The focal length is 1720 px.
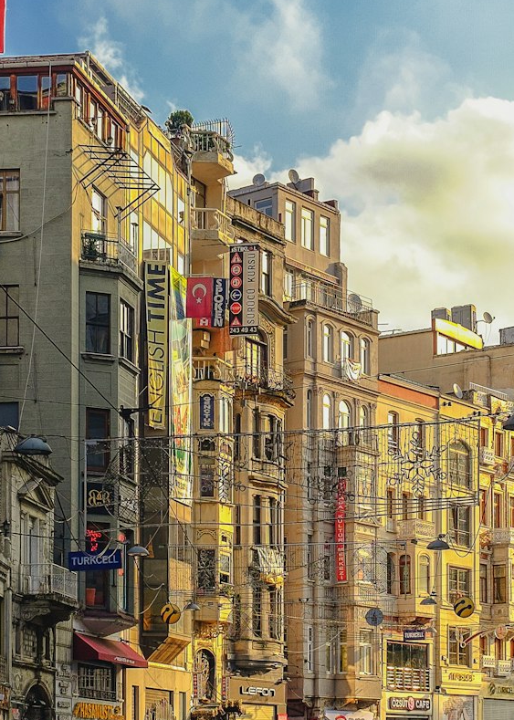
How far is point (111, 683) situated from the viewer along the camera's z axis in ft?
202

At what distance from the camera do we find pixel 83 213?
202ft

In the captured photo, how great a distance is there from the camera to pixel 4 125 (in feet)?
204

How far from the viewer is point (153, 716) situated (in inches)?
2634

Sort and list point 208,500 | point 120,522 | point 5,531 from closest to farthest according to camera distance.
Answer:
point 5,531
point 120,522
point 208,500

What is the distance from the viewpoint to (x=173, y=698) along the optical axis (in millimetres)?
70609

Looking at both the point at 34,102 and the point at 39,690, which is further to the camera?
the point at 34,102

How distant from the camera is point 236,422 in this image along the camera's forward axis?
79.7 m

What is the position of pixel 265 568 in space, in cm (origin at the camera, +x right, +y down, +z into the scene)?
(38, 967, 7927)

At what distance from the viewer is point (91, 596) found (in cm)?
5961

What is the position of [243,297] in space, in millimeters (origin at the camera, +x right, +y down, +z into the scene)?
(-600, -2746, 74833)

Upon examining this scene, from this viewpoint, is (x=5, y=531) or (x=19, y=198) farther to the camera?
(x=19, y=198)

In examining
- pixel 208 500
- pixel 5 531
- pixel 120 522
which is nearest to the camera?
pixel 5 531

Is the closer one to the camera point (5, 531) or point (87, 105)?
point (5, 531)

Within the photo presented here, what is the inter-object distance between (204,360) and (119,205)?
12.6 metres

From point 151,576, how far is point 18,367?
38.0 ft

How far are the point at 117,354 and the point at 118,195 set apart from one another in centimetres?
815

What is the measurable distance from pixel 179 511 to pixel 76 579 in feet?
36.5

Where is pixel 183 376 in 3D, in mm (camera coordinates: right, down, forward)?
(-2992, 665, 69331)

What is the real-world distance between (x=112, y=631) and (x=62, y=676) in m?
4.29

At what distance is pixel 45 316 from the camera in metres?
59.4

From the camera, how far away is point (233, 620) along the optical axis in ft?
259

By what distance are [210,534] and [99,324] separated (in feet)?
55.4
